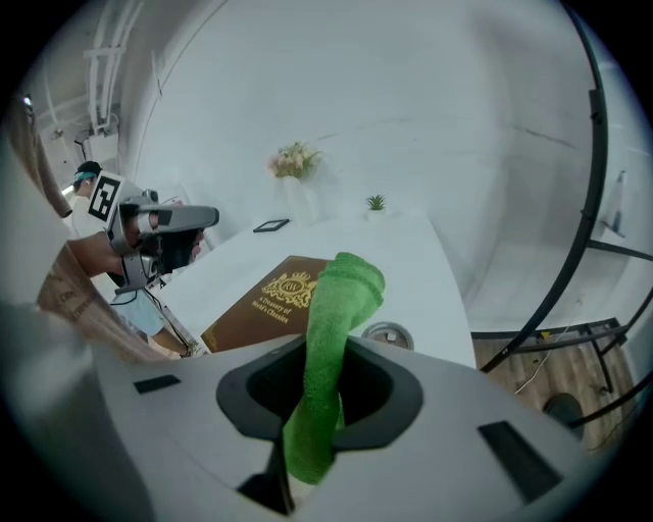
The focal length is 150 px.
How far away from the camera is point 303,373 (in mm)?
79

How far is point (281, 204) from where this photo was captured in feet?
2.336

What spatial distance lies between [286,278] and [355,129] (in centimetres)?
52.5

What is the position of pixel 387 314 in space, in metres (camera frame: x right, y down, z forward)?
(0.090, 0.082, 0.212)

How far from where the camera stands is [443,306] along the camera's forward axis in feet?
0.640

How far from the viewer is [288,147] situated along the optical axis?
0.483m

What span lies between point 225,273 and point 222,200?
0.703 meters

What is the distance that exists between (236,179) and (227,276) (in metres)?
0.616

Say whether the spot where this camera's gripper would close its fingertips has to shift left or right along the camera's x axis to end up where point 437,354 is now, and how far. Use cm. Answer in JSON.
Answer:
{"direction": "right", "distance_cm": 14.0}

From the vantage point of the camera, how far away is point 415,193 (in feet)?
1.536

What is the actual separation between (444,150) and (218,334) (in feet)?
2.325

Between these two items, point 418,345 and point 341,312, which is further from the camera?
point 418,345

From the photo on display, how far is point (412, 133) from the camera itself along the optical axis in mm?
364

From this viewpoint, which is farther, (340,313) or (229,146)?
(229,146)

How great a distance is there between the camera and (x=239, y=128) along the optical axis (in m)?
0.544

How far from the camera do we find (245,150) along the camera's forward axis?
602mm

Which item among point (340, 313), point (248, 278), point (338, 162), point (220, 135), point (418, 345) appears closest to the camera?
point (340, 313)

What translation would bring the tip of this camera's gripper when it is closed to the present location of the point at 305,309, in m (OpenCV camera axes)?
(-0.020, 0.011, 0.084)

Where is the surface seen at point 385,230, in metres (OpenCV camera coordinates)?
(0.176, -0.085, 0.439)

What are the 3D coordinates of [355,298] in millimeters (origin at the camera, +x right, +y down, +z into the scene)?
(18, 24, 93)

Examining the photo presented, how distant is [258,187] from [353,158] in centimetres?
49.0

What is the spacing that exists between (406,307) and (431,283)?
2.82 inches

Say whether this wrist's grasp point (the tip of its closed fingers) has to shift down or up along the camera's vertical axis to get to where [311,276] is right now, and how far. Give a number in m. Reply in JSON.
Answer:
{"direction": "up", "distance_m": 0.025}

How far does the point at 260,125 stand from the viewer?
511 mm

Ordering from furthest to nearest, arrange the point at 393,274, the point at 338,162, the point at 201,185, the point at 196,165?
1. the point at 201,185
2. the point at 196,165
3. the point at 338,162
4. the point at 393,274

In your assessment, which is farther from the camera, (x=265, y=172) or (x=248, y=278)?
(x=265, y=172)

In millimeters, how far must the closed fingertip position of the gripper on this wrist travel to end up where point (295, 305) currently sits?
101
